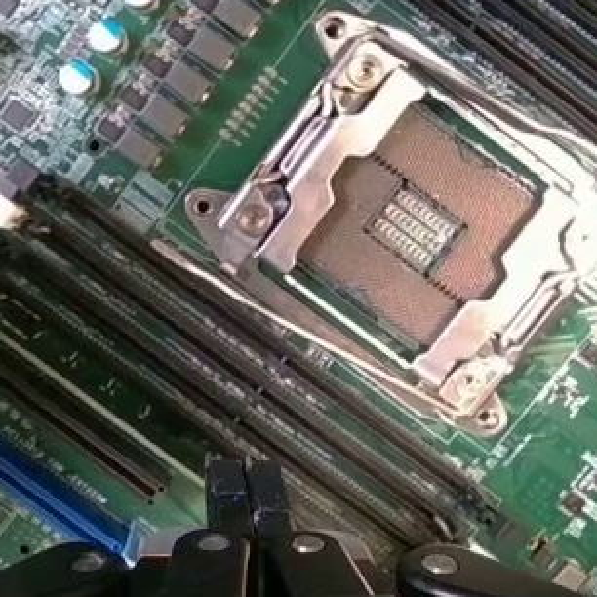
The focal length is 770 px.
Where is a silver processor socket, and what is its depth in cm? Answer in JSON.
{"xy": [412, 229], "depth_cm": 19.7}
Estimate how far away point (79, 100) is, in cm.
20.1
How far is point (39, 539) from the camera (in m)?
0.21
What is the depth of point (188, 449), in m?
0.20
